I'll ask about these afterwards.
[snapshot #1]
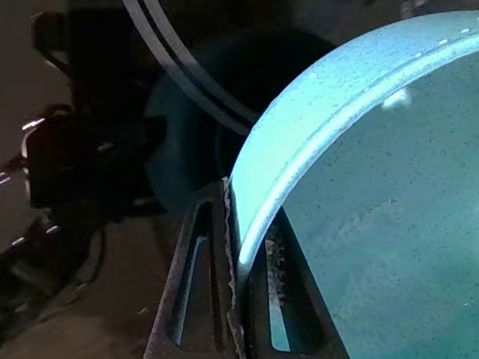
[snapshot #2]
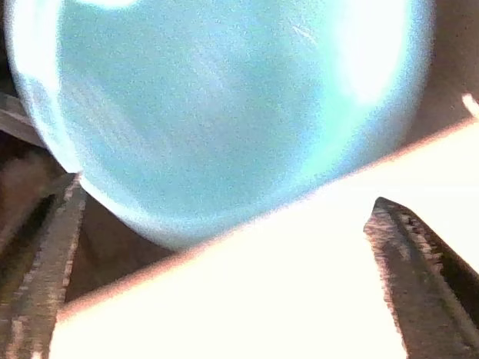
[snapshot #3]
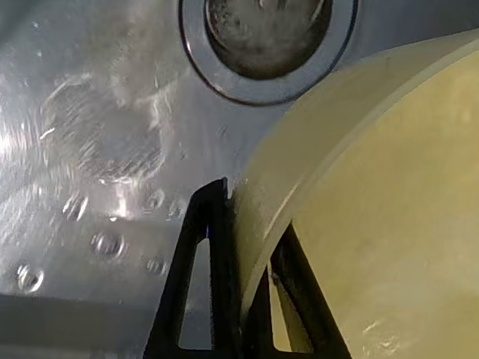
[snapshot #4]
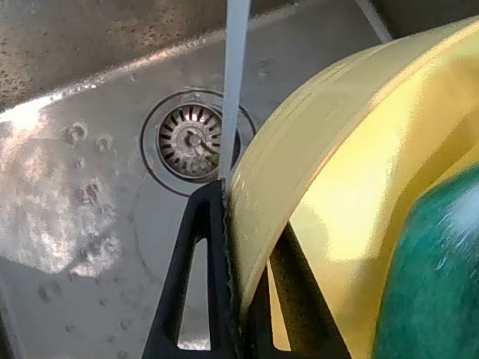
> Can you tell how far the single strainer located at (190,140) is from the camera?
Its depth is about 19.5 inches.
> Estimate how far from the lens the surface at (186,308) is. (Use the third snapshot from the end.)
Its depth is about 9.4 inches.
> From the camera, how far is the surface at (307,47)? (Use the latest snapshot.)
It's about 21.0 inches away.
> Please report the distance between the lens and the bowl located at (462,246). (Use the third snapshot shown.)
I'd estimate 6.5 inches.
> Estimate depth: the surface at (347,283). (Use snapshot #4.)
It's 6.6 inches away.
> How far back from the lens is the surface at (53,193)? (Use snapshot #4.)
Looks like 18.1 inches.
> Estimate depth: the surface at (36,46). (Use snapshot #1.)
Estimated at 6.1 inches.
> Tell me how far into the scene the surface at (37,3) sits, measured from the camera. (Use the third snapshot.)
The camera is 10.1 inches from the surface at (37,3).
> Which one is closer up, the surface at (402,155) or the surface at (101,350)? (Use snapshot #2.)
Closer: the surface at (101,350)
